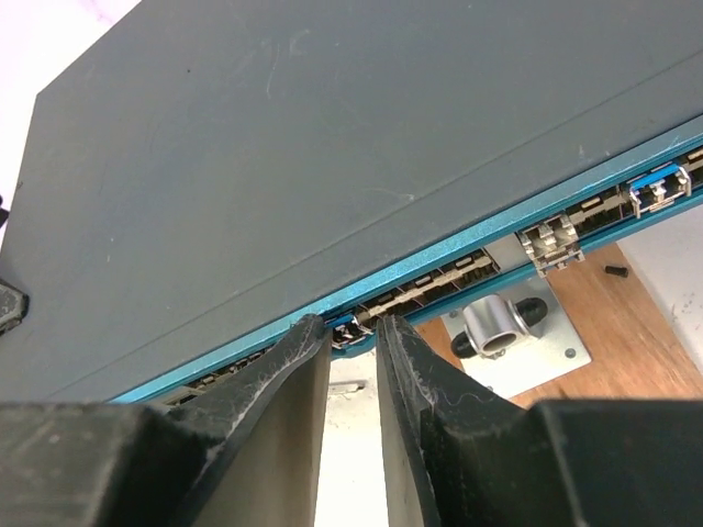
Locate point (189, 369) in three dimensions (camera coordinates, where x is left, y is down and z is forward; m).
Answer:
(0.058, 0.038, 0.172)

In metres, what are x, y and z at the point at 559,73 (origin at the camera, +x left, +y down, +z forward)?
(-0.060, -0.055, 0.134)

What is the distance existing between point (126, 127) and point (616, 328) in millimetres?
378

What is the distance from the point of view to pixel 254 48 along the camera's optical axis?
228 mm

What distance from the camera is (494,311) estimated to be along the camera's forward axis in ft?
1.195

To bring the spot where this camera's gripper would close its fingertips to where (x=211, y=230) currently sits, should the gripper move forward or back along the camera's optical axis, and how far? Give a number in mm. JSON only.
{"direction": "forward", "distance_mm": 45}

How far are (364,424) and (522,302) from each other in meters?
0.210

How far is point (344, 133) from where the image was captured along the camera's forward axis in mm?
173

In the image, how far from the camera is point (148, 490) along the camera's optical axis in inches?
1.43

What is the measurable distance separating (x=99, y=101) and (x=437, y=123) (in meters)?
0.246

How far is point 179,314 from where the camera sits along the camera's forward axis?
186 millimetres

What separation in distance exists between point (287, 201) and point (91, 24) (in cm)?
74.4

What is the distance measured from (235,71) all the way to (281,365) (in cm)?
17.9

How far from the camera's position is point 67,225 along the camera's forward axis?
26.2 cm

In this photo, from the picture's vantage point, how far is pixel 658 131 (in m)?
0.114

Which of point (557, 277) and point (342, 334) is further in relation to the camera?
point (557, 277)

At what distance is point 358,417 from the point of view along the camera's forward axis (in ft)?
1.601

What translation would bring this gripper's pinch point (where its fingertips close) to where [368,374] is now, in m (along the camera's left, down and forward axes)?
(-0.018, 0.097, 0.344)

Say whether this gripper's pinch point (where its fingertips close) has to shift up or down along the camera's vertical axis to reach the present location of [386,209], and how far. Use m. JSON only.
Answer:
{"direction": "up", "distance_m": 0.035}

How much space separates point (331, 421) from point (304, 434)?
423mm

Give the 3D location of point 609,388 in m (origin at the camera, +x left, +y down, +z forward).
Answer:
(-0.204, 0.098, 0.370)

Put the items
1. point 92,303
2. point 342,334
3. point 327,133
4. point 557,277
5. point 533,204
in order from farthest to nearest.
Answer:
point 557,277
point 92,303
point 327,133
point 342,334
point 533,204

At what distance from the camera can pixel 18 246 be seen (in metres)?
0.286

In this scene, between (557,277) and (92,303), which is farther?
(557,277)

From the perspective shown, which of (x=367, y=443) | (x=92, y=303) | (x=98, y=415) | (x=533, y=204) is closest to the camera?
(x=98, y=415)

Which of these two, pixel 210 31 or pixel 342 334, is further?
pixel 210 31

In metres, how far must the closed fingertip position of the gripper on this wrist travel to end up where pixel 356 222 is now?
0.032
